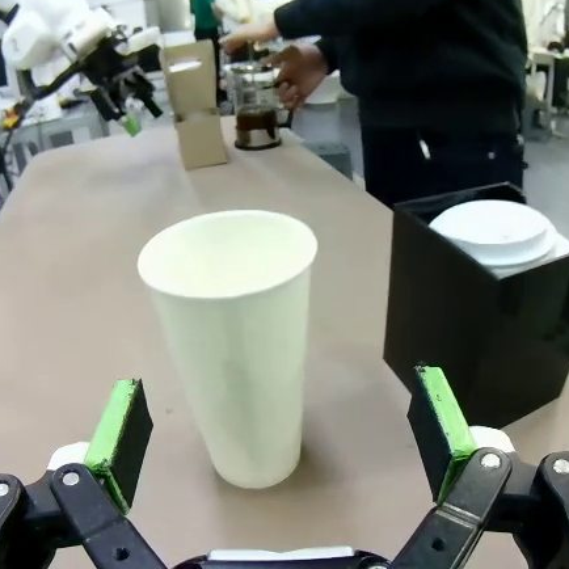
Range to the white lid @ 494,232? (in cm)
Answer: About 27.1 cm from the camera.
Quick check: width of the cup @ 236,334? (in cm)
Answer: Looks like 7.3 cm.
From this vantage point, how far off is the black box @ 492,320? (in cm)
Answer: Close to 24.5 cm.
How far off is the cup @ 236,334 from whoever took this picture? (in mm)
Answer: Roughly 209 mm.
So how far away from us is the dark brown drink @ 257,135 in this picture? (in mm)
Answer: About 934 mm.
